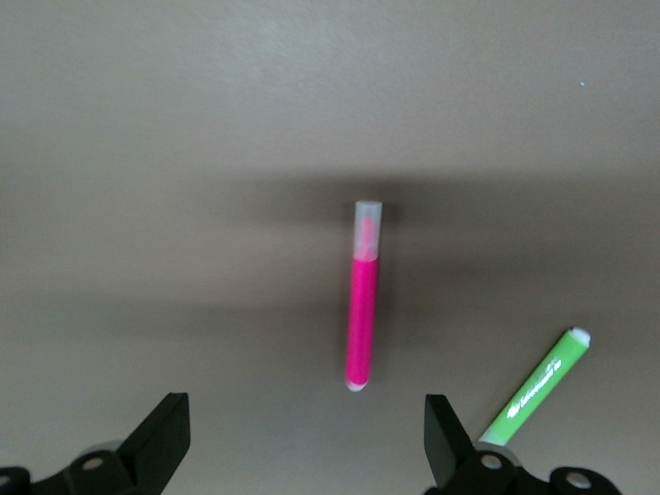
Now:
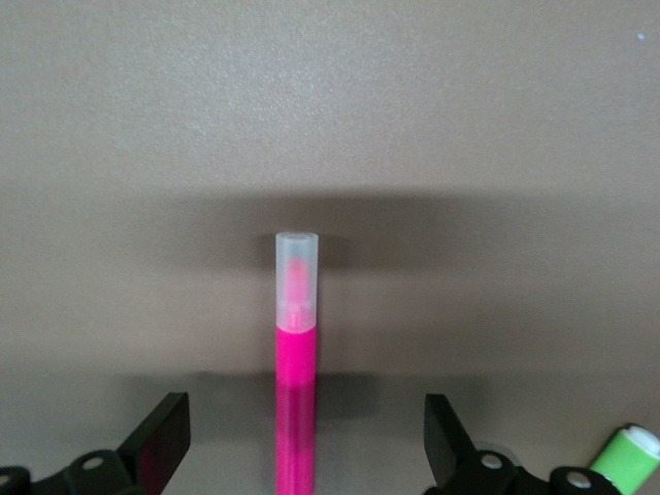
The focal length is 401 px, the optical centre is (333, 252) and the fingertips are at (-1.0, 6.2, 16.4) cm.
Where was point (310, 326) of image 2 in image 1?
[375, 257]
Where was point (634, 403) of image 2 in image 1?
[575, 314]
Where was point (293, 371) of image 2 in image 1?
[363, 285]
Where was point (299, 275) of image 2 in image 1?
[370, 227]
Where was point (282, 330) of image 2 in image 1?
[356, 260]
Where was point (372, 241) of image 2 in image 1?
[414, 206]
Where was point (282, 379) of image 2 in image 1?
[356, 291]
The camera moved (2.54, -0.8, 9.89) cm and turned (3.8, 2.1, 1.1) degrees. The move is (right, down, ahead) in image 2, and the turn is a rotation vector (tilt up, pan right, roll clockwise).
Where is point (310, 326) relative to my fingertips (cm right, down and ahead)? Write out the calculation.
Same point in image 1: (375, 257)
Lens distortion: small
With the camera's turn undone = (375, 257) rotated by (-3.8, -2.1, -1.1) degrees = (361, 283)
Parallax in x = 361 - 310 = 51 px
Pixels from centre = 361 - 333 = 28 px
Depth = (focal length * move right - pixels from centre * move ahead) / parallax = (401 * 2.54 - 28 * 9.89) / 51 = (1018.54 - 276.92) / 51 = 741.62 / 51 = 14.5 cm
Right of the camera = (x - centre x) * depth / focal length = (310 - 333) * 14.5 / 401 = -0.8 cm
Down from the camera = (y - centre y) * depth / focal length = (326 - 252) * 14.5 / 401 = 2.7 cm
Offset = (right, down, depth) - fingertips = (-0.8, 2.7, 14.5) - (-1.0, 6.2, 16.4) = (0.2, -3.5, -1.9) cm
Between the fingers? no
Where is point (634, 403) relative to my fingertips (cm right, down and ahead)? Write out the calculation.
Same point in image 1: (575, 314)
Lens distortion: small
With the camera's turn undone = (575, 314) rotated by (-3.8, -2.1, -1.1) degrees = (559, 335)
Parallax in x = 559 - 634 = -75 px
Pixels from centre = 559 - 333 = 226 px
Depth = (focal length * move right - pixels from centre * move ahead) / parallax = (401 * 2.54 - 226 * 9.89) / (-75) = (1018.54 - 2235.14) / (-75) = -1216.6 / (-75) = 16.2 cm
Right of the camera: about 12.3 cm
Down from the camera: about 6.2 cm
Offset = (right, down, depth) - fingertips = (12.3, 6.2, 16.2) - (-1.0, 6.2, 16.4) = (13.3, 0.0, -0.2) cm
Between the fingers? no
